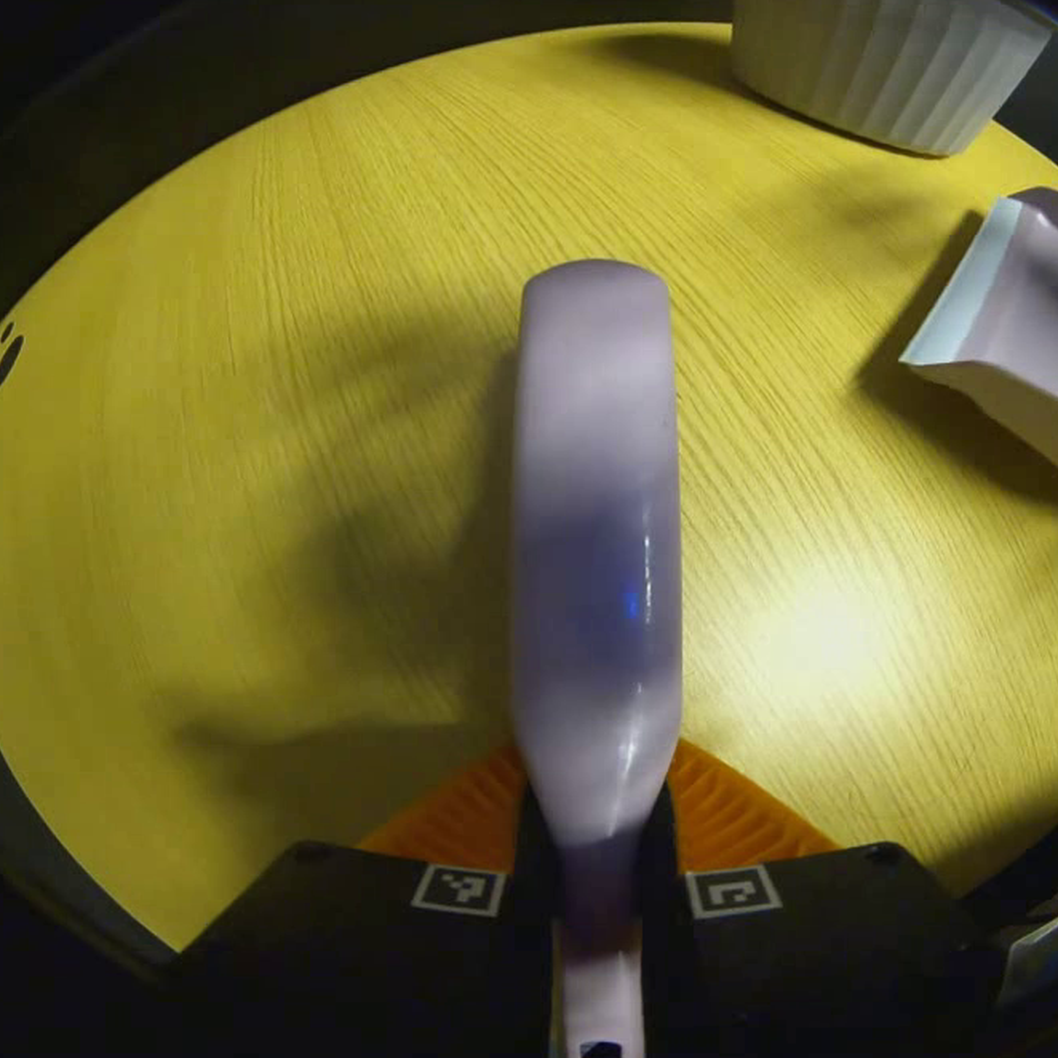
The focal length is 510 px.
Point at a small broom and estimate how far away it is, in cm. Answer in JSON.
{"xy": [595, 521], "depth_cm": 10.8}
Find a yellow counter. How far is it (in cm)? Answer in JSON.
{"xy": [240, 456], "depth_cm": 14.7}
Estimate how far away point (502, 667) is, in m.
0.140
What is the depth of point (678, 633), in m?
0.109
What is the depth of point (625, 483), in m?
0.110
